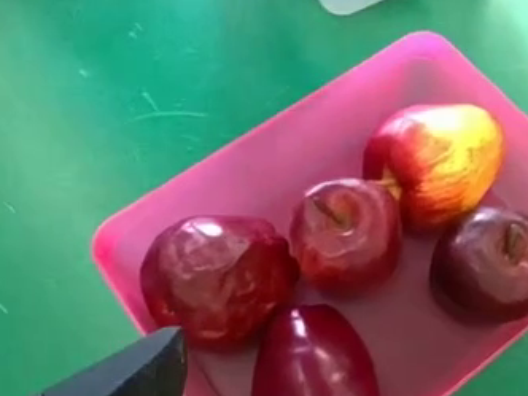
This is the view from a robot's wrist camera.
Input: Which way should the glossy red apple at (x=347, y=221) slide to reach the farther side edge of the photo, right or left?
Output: left
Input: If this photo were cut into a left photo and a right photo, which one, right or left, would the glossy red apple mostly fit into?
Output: right
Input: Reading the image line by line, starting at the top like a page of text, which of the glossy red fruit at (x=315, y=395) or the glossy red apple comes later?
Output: the glossy red fruit
